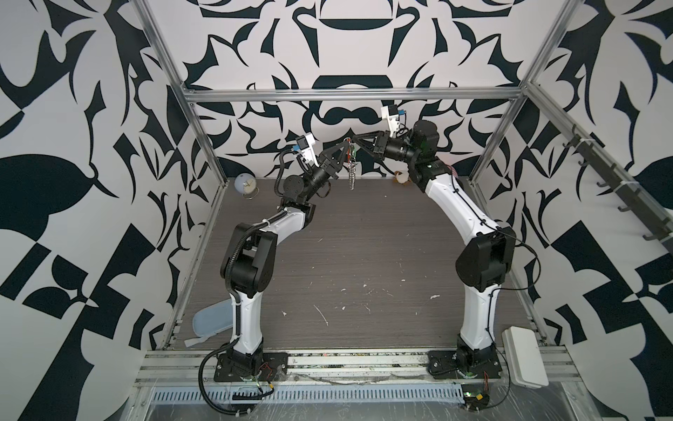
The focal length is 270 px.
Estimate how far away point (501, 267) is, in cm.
55.8
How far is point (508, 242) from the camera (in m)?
0.530
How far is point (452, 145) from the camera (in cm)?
116.3
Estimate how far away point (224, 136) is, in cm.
111.1
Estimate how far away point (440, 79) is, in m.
0.942
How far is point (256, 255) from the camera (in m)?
0.544
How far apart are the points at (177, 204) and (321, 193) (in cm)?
54.6
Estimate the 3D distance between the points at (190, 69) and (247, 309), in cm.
81.8
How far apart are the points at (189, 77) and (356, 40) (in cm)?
58.8
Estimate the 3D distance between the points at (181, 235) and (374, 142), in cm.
76.7
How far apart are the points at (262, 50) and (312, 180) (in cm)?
47.5
